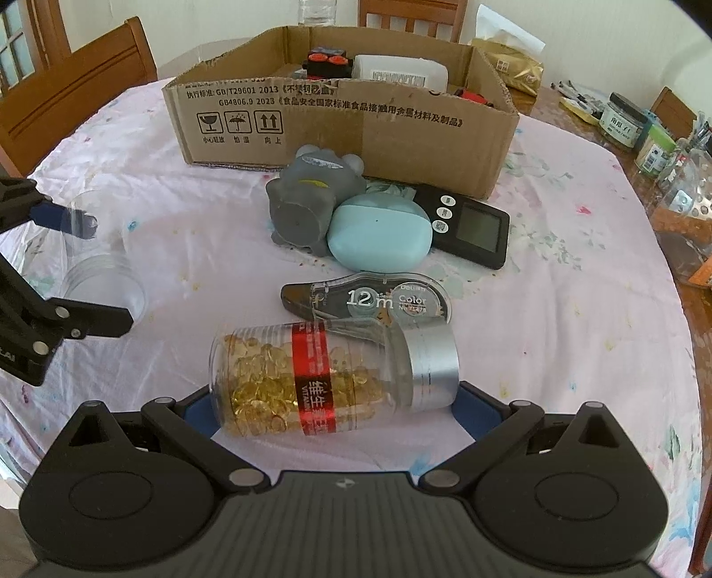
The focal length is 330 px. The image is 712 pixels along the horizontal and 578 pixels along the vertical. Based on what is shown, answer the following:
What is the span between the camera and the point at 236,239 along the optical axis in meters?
0.199

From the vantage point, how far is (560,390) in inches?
5.87

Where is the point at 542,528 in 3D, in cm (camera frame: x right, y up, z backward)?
(3.2, -3.6, -3.7)

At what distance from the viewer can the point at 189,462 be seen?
0.061 m

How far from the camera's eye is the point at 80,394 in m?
0.139

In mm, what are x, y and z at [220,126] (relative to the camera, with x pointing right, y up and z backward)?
(-91, 131, -206)

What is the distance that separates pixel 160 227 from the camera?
0.205 m

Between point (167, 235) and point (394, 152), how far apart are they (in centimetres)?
16.4

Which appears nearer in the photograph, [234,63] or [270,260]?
[270,260]

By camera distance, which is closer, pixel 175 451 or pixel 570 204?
pixel 175 451

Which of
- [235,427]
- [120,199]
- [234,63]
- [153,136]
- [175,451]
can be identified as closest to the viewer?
[175,451]

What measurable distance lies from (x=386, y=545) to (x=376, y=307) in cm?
12.9

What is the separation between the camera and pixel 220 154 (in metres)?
0.229

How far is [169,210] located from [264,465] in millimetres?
190

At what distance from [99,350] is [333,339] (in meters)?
0.146

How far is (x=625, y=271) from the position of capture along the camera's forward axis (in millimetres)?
197

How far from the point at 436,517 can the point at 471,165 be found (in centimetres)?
21.1

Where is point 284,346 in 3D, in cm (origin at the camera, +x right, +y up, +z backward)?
(-2.1, -1.5, -11.6)

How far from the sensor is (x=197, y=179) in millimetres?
233

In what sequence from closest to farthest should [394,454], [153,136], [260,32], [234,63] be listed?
[394,454], [234,63], [153,136], [260,32]

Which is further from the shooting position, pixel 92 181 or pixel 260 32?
pixel 260 32

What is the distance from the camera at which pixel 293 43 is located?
0.327 metres

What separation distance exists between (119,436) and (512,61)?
596mm
